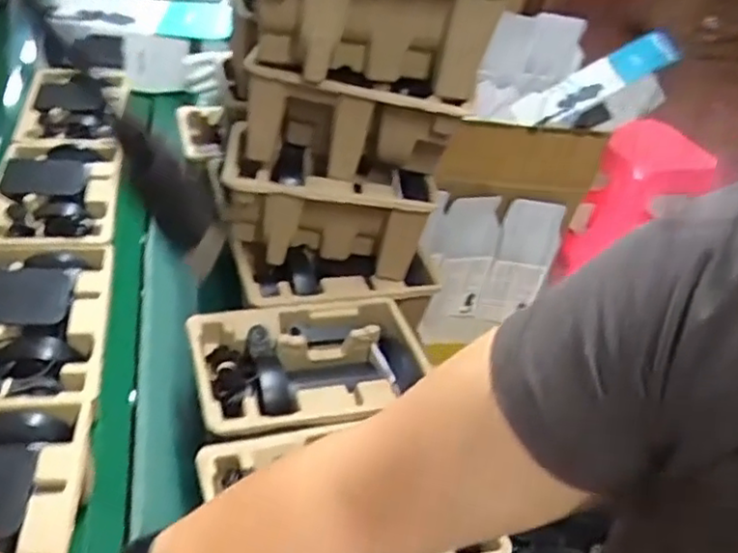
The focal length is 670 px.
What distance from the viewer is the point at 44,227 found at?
734mm

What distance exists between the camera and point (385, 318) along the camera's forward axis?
2.404ft

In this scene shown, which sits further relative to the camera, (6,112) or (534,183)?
(534,183)

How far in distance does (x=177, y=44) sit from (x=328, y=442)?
104.5cm

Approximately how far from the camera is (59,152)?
0.869m

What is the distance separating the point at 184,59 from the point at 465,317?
112.7 centimetres

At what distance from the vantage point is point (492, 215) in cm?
185.5

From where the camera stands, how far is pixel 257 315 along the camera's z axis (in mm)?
688

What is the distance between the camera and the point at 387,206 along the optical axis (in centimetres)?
70.4

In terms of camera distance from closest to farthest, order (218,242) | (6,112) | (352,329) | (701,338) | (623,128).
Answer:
1. (701,338)
2. (352,329)
3. (218,242)
4. (6,112)
5. (623,128)

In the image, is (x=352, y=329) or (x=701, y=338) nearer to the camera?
(x=701, y=338)

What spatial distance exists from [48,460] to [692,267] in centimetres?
48.3

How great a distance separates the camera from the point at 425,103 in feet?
2.100

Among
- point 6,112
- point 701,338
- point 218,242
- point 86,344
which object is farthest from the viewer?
point 6,112

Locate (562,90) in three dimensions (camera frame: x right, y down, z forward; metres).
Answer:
(0.487, -0.476, 1.765)

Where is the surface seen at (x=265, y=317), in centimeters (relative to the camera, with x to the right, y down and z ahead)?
(-10.9, 4.2, 69.0)

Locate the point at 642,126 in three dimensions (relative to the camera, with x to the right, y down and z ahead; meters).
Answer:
(0.709, -0.394, 1.846)

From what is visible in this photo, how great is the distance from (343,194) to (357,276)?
0.117 metres

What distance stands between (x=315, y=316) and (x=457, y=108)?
0.255m

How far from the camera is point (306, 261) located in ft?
2.529

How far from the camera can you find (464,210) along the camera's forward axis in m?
1.837

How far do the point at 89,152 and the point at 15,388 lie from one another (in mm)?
408

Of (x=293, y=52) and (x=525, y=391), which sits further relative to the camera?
(x=293, y=52)
